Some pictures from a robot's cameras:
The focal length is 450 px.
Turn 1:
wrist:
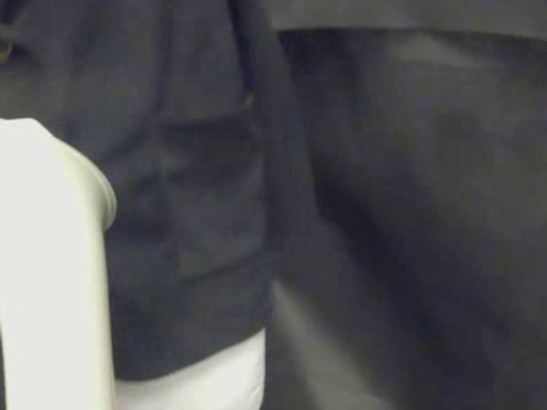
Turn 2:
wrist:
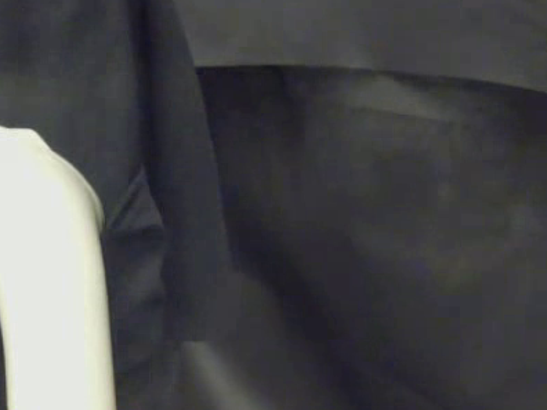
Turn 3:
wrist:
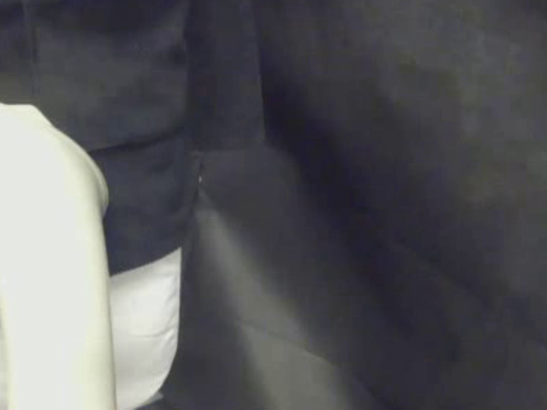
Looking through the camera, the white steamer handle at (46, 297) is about 113 mm away.
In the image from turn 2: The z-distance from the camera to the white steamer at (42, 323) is 109 mm.
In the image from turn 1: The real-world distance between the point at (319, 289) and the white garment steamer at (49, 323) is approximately 688 mm.
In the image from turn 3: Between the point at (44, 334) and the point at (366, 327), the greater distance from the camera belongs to the point at (366, 327).
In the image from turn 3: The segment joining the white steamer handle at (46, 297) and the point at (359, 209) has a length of 479 mm.
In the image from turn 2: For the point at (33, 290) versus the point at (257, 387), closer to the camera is the point at (33, 290).
